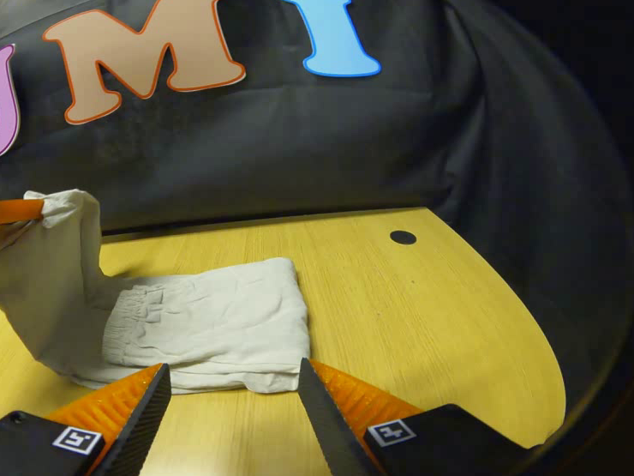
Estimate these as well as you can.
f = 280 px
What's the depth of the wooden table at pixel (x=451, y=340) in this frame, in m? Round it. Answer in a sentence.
The estimated depth of the wooden table at pixel (x=451, y=340) from the camera is 0.32 m.

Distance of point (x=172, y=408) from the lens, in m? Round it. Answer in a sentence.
From the viewpoint of this photo, point (x=172, y=408) is 0.21 m away.

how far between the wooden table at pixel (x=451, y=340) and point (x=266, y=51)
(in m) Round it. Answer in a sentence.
A string stretched from the wooden table at pixel (x=451, y=340) to point (x=266, y=51) would measure 0.60 m.

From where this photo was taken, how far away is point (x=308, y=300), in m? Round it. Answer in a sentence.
The distance between the camera and point (x=308, y=300) comes out to 0.38 m.

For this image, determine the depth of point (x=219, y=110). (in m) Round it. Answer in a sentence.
Measured from the camera, point (x=219, y=110) is 0.44 m away.

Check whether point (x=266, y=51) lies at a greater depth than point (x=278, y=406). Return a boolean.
True

